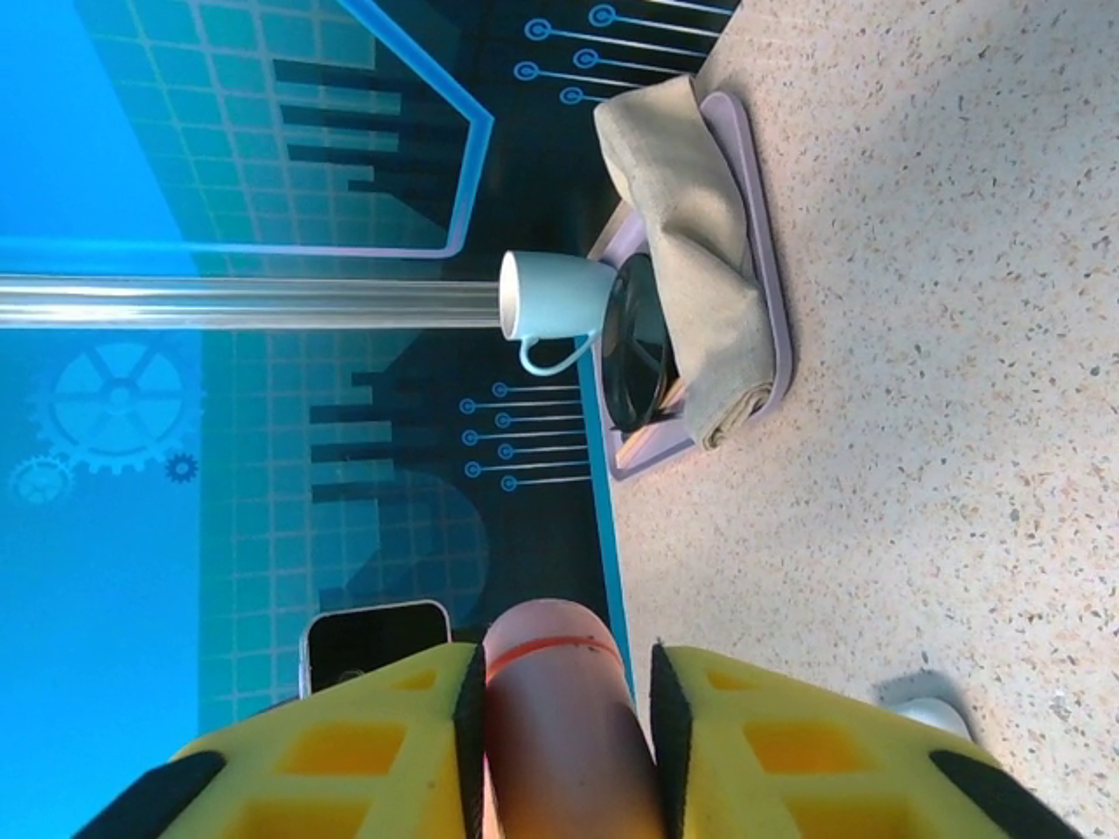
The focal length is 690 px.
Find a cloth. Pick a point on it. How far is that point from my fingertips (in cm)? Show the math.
Where the fingertips would meet: at (572, 680), depth ≈ 9.3 cm
Cloth: at (670, 170), depth ≈ 43.3 cm
Forward = object depth - fingertip depth = 43.3 - 9.3 = 34.0 cm
Right of the fingertips ≈ 6.7 cm
Down from the fingertips ≈ -19.7 cm
Total distance = sqrt(forward^2 + right^2 + down^2) = sqrt(34.0^2 + 6.7^2 + (-19.7)^2) = 39.9 cm
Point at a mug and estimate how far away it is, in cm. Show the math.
Position in the image: (553, 296)
Opposite edges: (500, 307), (602, 322)
Apparent size = sqrt((602 - 500)^2 + (322 - 307)^2) = 103 px
Actual size ≈ 10.1 cm
Depth = focal length * actual size / apparent size = 690 * 10.1 / 103 = 67.7 cm
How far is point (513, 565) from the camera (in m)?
0.748
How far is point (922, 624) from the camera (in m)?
0.314
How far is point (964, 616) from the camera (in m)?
0.291
